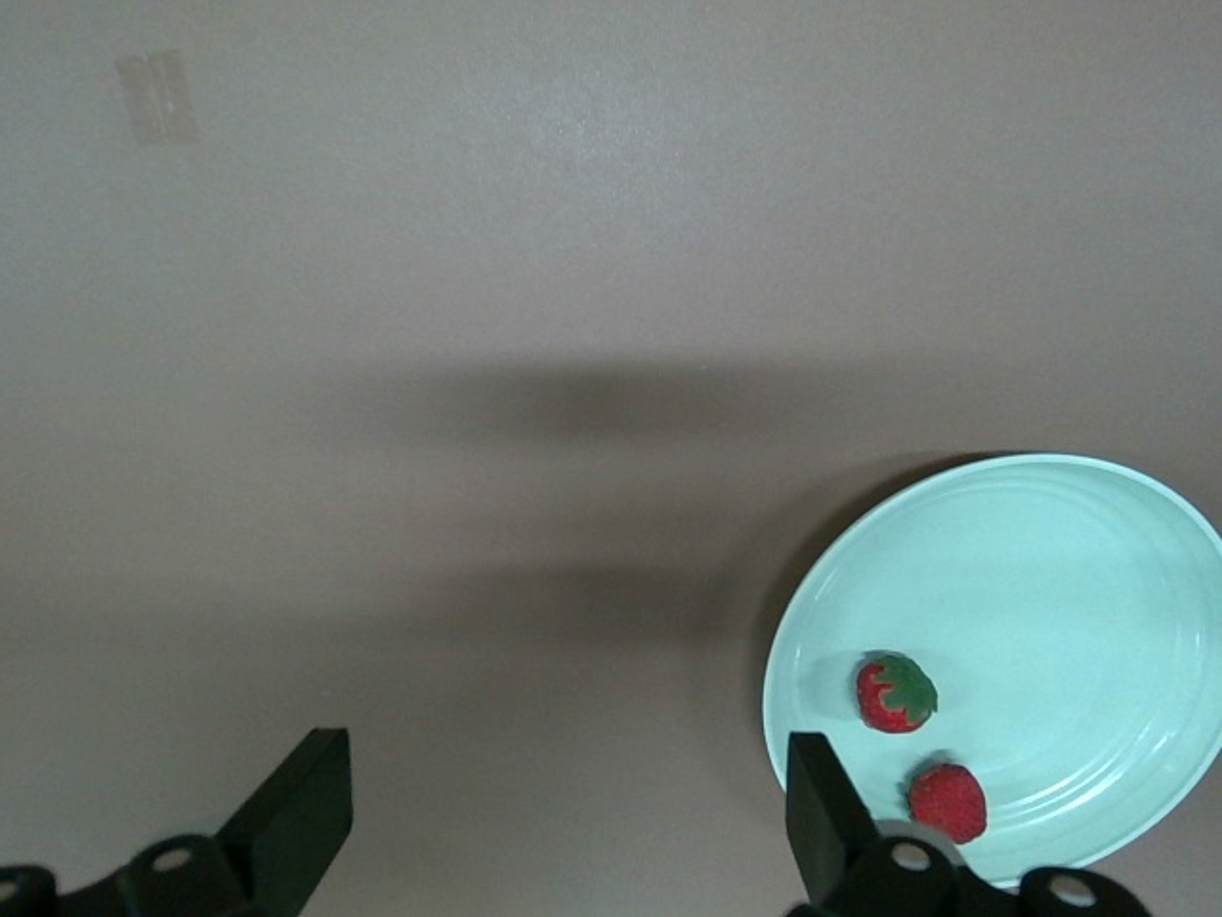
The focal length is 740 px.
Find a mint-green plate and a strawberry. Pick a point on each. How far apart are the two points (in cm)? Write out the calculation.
Mint-green plate: at (1051, 583), depth: about 30.8 cm
Strawberry: at (898, 696), depth: about 29.3 cm
Offset in the image plane: about 8.2 cm
Depth offset = 30.8 - 29.3 = 1.5 cm
Distance = sqrt(offset in the image plane^2 + depth offset^2) = sqrt(8.2^2 + 1.5^2) = 8.3 cm
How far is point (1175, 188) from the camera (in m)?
0.272
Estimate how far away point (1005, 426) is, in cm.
29.4
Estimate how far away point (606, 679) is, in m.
0.319
